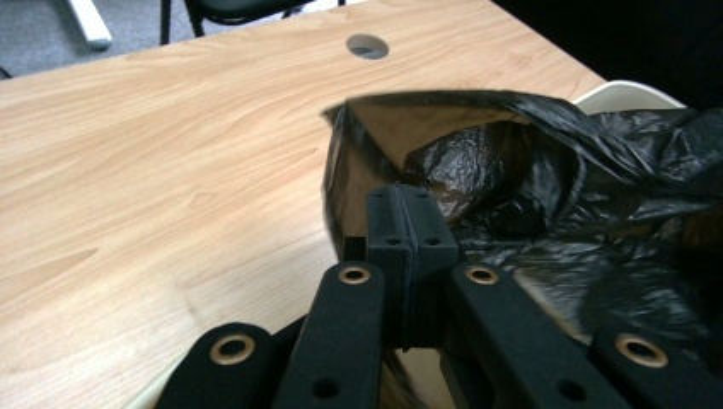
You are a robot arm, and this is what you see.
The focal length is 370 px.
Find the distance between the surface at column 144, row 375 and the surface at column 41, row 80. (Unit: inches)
Around 10.9 in.
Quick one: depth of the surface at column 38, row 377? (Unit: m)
Around 0.197 m.
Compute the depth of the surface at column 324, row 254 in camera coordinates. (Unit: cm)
Around 26.5 cm.
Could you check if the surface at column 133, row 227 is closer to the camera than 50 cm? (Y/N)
Y.
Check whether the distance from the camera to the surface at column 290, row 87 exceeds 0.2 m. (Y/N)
Y.
